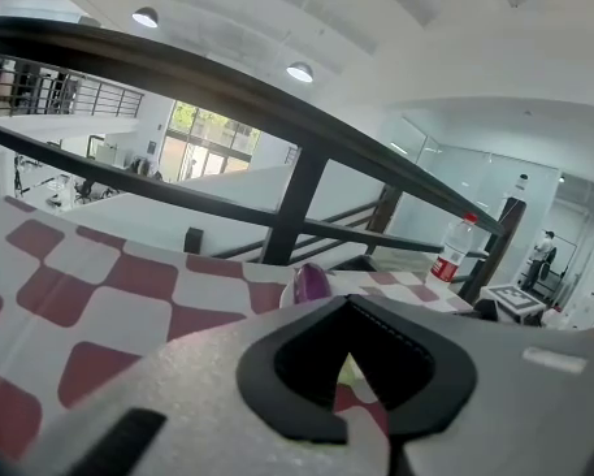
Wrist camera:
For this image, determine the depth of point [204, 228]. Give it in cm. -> 198.6 centimeters
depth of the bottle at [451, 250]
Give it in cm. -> 42.2 centimeters
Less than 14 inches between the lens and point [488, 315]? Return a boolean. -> True
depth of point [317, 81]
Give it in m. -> 4.476 meters
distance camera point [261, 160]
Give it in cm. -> 569.8 centimeters
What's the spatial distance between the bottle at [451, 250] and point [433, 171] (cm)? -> 439.6 centimeters
